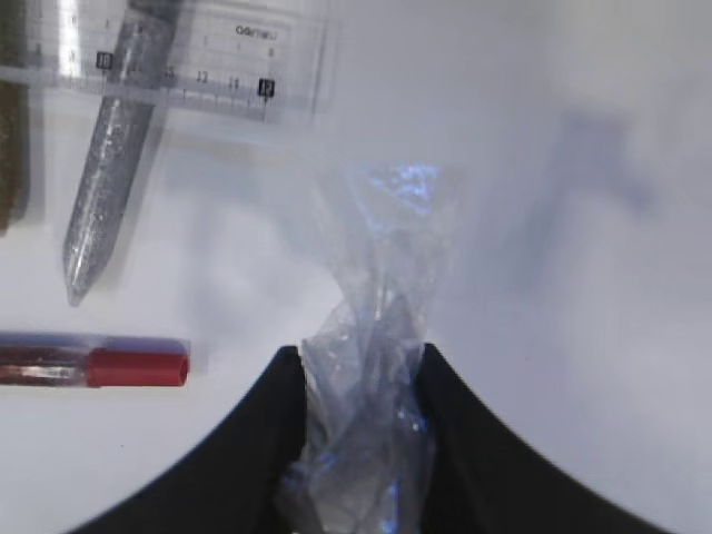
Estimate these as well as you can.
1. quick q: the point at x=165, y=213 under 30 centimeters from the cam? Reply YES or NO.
YES.
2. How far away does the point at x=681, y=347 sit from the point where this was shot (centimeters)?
The camera is 21.2 centimeters from the point at x=681, y=347.
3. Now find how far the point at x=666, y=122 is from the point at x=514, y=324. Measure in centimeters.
Looks like 9.0 centimeters.
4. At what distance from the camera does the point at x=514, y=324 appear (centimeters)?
Estimated at 20.9 centimeters.
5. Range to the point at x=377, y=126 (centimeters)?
The camera is 19.3 centimeters from the point at x=377, y=126.
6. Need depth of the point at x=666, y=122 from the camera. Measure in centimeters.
19.4 centimeters from the camera.
